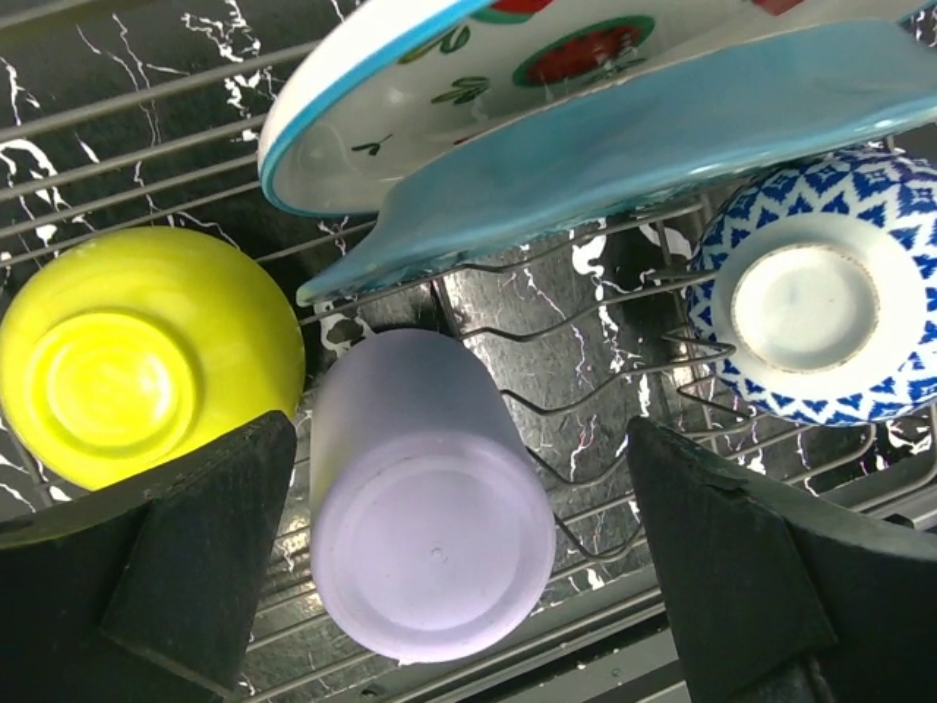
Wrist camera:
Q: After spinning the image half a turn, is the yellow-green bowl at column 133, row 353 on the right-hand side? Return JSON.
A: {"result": "yes"}
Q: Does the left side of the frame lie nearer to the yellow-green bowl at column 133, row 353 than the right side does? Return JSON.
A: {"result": "yes"}
